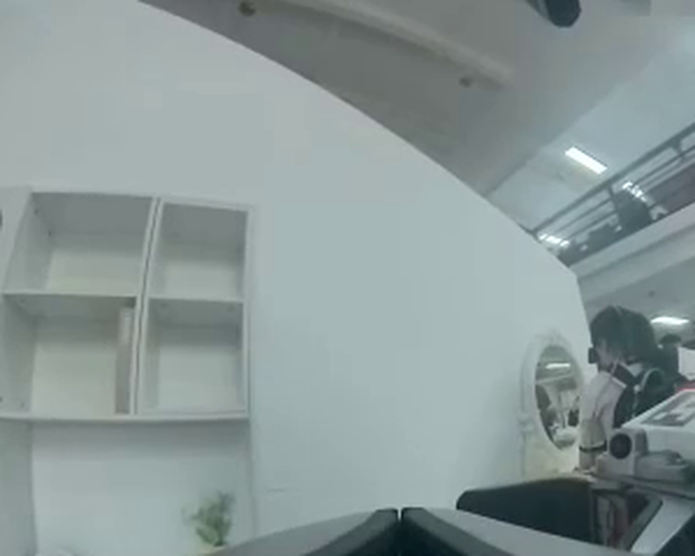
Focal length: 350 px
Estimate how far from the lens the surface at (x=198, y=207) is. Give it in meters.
I'd say 1.09 m.

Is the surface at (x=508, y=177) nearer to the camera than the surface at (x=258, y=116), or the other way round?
The surface at (x=258, y=116).

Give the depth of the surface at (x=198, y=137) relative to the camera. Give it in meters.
It's roughly 1.50 m from the lens.

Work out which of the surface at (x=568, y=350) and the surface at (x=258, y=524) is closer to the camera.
the surface at (x=258, y=524)

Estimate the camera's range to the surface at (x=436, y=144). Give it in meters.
Its depth is about 4.28 m.

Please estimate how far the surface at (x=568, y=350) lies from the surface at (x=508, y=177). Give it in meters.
I get 3.02 m.

